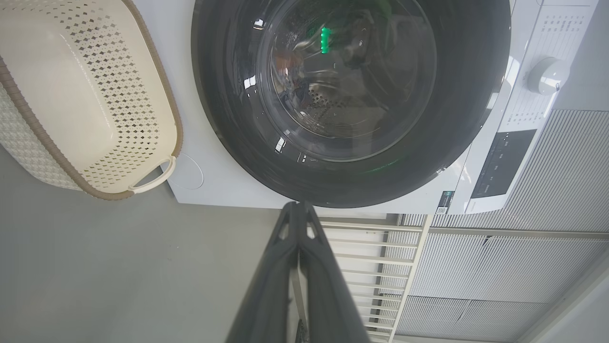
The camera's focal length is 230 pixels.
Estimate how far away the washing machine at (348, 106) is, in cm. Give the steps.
Physical size ≈ 66.0 cm
Edges: (178, 106), (551, 106)
Size in the image = 551 − 178 = 373 px
Depth = focal length × physical size ÷ size in the image = 230 × 66.0 ÷ 373 = 40.7 cm
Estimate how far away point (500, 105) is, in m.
0.363
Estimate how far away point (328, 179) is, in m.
0.445
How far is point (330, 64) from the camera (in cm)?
40.0
